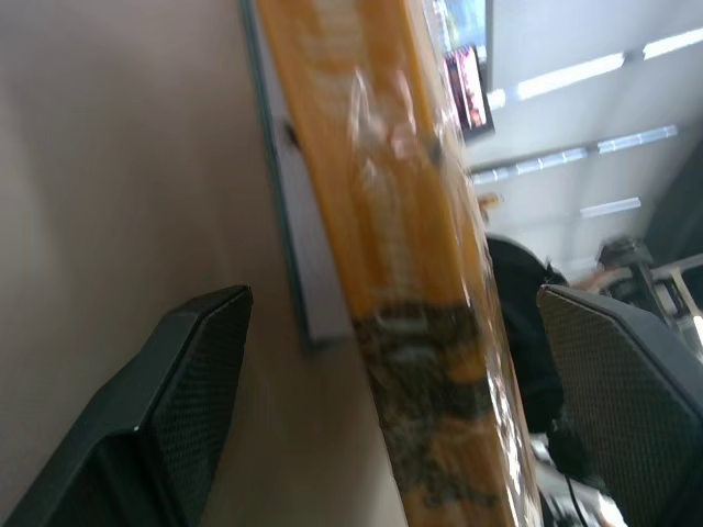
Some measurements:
The spot at column 424, row 135: more than 3.5 cm from the lens or not? Write 1 for yes and 0 for no. -> 1
I want to know how far the spot at column 267, row 114 is from the camera. Use cm. Reply in plain English. -> The image puts the spot at column 267, row 114 at a depth of 13.9 cm.
Estimate how far from the lens the spot at column 408, row 91 is. Use cm. Reply in plain English. -> The range from the camera to the spot at column 408, row 91 is 7.0 cm.
How far is the spot at column 218, row 163 located from the spot at column 424, row 135 (cm)? Reply in plain English. -> The vector from the spot at column 218, row 163 to the spot at column 424, row 135 has a length of 5.8 cm.
Does the spot at column 457, row 445 sit beyond the 4 cm mark from the camera? Write 1 for yes and 0 for no. -> 1
Can you see whether the spot at column 218, row 163 or the spot at column 187, row 378 is farther from the camera? Reply in plain English. -> Of the spot at column 218, row 163 and the spot at column 187, row 378, the more distant from the viewpoint is the spot at column 218, row 163.
So how far away from us is the spot at column 189, row 69 in this picture (cm)? Reply in plain English. -> The distance between the lens and the spot at column 189, row 69 is 10.3 cm.
What's the spatial distance between the spot at column 189, row 69 and the spot at column 267, row 114 (cm)? Reply in plain English. -> The segment joining the spot at column 189, row 69 and the spot at column 267, row 114 has a length of 3.8 cm.
